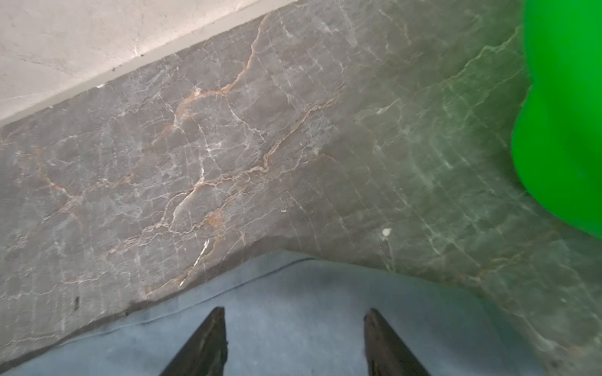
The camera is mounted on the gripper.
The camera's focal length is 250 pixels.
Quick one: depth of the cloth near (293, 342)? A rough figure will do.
I'd say 13 cm.

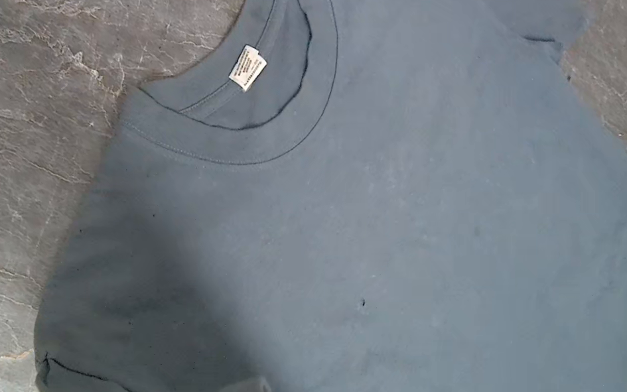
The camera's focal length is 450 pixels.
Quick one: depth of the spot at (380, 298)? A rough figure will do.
I'd say 37 cm.

